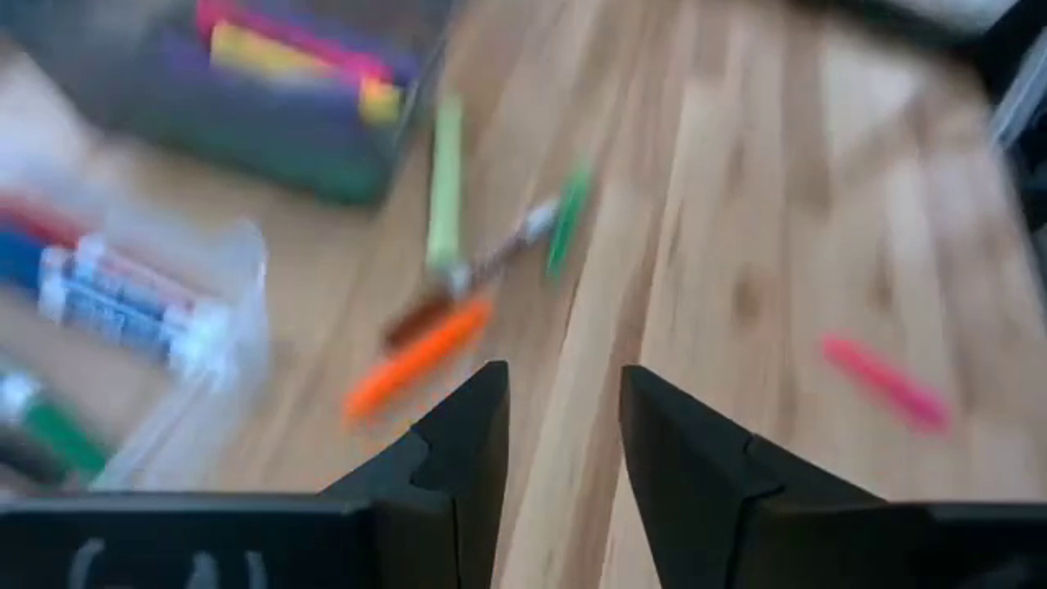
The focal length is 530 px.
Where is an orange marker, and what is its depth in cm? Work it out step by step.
Pixel: (442, 342)
Edges: (343, 414), (490, 304)
Size in pixels = √((490 − 343)² + (414 − 304)²) = 184 px
Physical size ≈ 9.4 cm
Distance = focal length × physical size ÷ size in pixels = 530 × 9.4 ÷ 184 = 27.1 cm
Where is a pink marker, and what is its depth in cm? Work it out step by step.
Pixel: (913, 398)
Edges: (829, 336), (947, 425)
Size in pixels = √((947 − 829)² + (425 − 336)²) = 148 px
Physical size ≈ 8.9 cm
Distance = focal length × physical size ÷ size in pixels = 530 × 8.9 ÷ 148 = 31.9 cm
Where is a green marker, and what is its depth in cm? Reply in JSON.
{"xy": [579, 182], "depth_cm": 35.5}
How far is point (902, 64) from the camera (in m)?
0.541
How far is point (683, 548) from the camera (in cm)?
7.7
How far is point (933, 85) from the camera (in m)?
0.536
